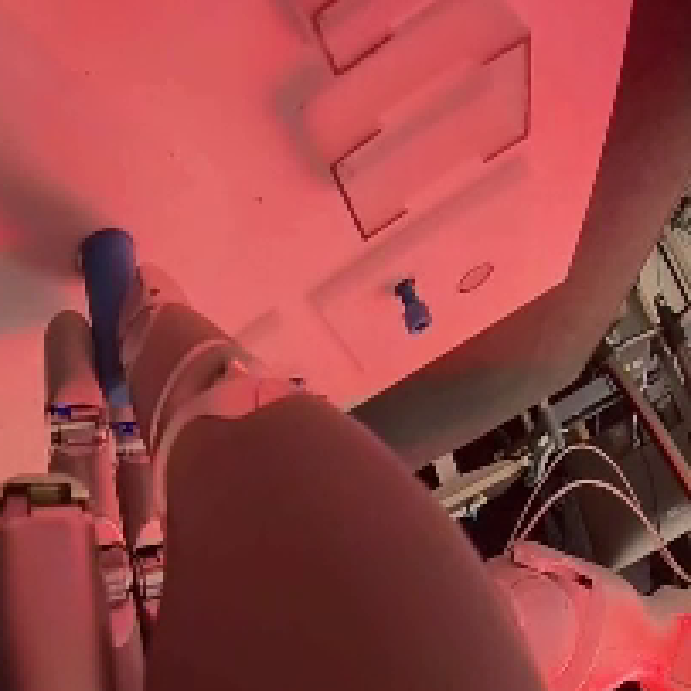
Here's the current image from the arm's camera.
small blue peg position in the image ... (110, 294)
